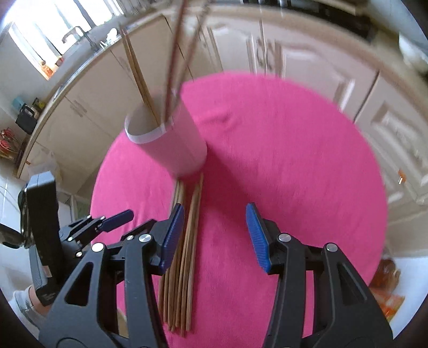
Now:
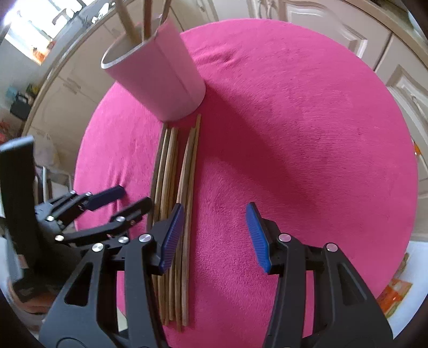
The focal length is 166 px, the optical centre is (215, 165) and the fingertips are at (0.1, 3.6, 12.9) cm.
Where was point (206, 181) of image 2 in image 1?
[207, 225]
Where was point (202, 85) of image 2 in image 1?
[204, 147]
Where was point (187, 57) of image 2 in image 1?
[193, 128]
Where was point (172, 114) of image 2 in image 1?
[181, 170]
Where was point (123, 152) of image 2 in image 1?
[139, 195]
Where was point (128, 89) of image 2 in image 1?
[148, 153]
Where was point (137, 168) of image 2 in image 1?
[152, 210]
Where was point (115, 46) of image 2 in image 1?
[136, 114]
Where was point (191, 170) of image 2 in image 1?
[196, 216]
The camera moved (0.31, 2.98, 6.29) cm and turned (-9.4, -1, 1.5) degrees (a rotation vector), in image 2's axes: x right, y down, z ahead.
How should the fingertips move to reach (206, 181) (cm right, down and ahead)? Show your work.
Same point in image 1: (207, 225)
Lens distortion: too large to triangulate
Depth by eye: about 16.1 cm
Right of the camera = (x - centre x) * depth / focal length = (206 - 215) * 16.1 / 166 = -0.9 cm
Down from the camera = (y - centre y) * depth / focal length = (181 - 165) * 16.1 / 166 = 1.6 cm
Offset = (right, down, depth) - fingertips = (-0.9, 1.6, 16.1) - (0.1, 3.6, 12.9) = (-1.0, -2.0, 3.2) cm
Would the fingertips close on that exact spot? no
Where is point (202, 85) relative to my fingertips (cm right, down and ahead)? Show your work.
Same point in image 1: (204, 147)
Lens distortion: too large to triangulate
Depth by eye: about 17.9 cm
Right of the camera: about -1.5 cm
Down from the camera: about -9.4 cm
Offset = (right, down, depth) - fingertips = (-1.5, -9.4, 17.9) - (0.1, 3.6, 12.9) = (-1.6, -13.0, 5.0) cm
Would the fingertips close on that exact spot? no
